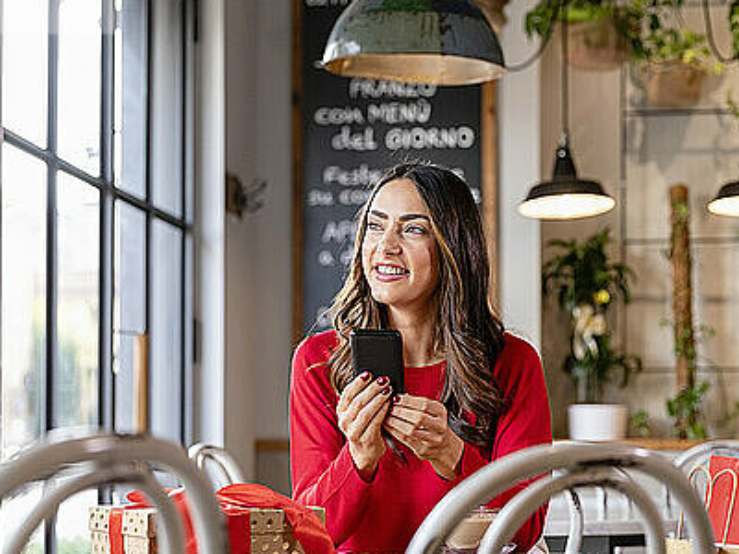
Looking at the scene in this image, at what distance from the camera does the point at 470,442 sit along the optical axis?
2.54 meters

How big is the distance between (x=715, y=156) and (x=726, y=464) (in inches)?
161

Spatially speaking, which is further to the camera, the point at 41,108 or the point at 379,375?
the point at 41,108

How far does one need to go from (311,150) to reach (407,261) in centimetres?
314

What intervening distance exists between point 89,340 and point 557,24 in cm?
275

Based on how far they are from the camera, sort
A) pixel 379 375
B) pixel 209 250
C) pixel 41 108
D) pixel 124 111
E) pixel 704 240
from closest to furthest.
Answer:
pixel 379 375, pixel 41 108, pixel 124 111, pixel 209 250, pixel 704 240

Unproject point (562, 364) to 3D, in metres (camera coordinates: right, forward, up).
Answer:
(0.75, 6.04, -0.34)

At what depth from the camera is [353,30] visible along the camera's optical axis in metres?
2.87

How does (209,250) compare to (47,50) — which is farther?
(209,250)

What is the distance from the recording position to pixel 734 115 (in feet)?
20.0

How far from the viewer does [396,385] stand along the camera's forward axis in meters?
2.25

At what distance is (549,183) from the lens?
4.74m

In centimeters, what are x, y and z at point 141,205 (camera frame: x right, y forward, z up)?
(-66, 452, 21)

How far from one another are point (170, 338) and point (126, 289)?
0.52 metres

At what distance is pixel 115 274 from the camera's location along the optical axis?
165 inches

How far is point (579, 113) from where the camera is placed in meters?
6.22

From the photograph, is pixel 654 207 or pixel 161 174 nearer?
pixel 161 174

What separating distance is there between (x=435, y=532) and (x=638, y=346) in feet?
16.6

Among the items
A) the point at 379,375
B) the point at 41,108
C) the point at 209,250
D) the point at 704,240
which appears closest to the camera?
the point at 379,375

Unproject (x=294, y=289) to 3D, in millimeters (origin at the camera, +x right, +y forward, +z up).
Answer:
(-272, 5643, -44)

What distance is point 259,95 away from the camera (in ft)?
18.6

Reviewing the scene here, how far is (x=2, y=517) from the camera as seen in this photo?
3264mm

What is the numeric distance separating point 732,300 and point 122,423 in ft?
9.29
